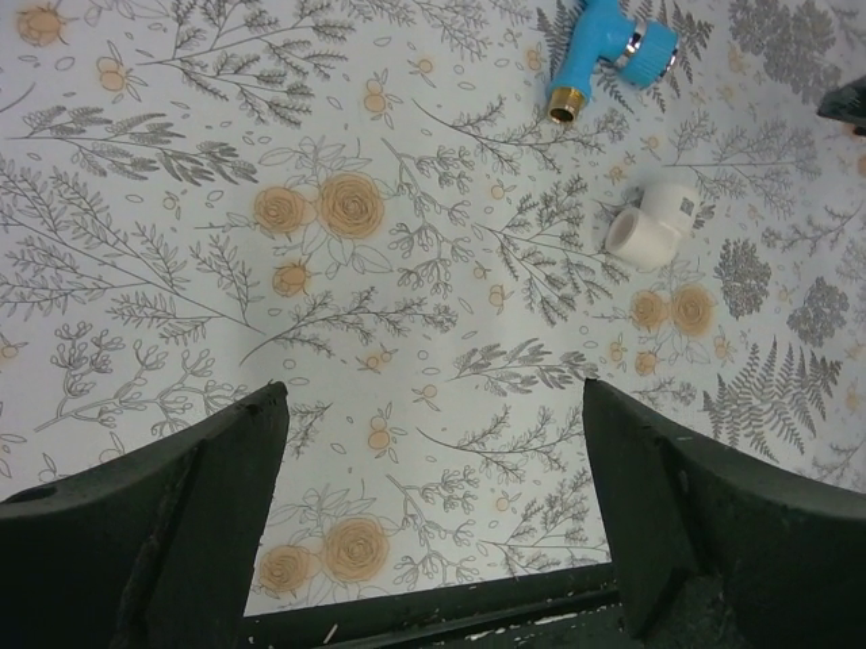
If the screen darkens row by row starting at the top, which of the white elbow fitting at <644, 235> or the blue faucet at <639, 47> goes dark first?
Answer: The blue faucet.
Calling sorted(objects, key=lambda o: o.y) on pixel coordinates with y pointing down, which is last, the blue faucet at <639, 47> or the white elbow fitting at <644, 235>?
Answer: The white elbow fitting.
